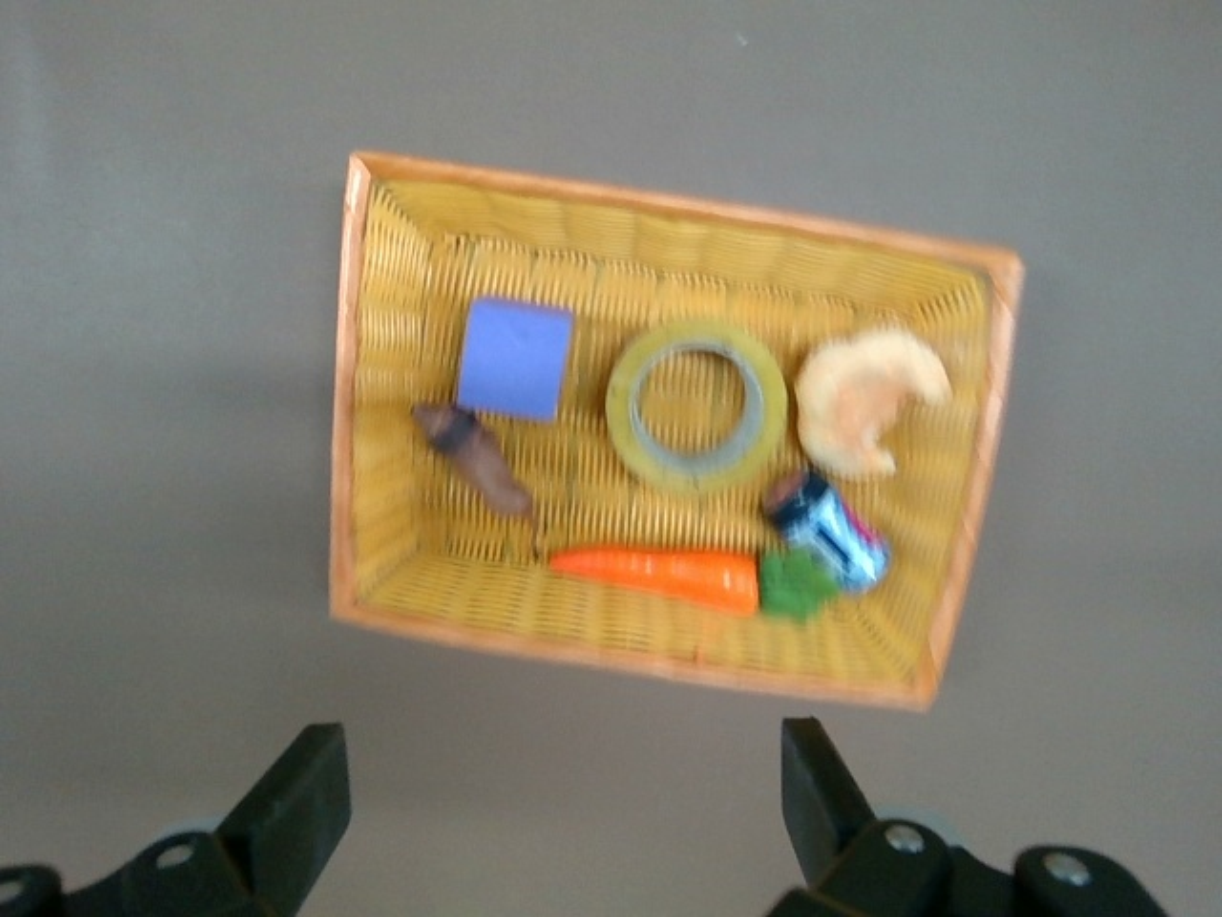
Do you know how wide the tape is, in mm? Leave out the unit. 117
will need to grip the brown basket, how wide is it
Give it in mm. Leave out the unit. 391
What is the distance between the camera and the tape, in mm? Leave out the unit. 486
Distance of the brown basket from the lens, in mm? Leave out the unit. 497
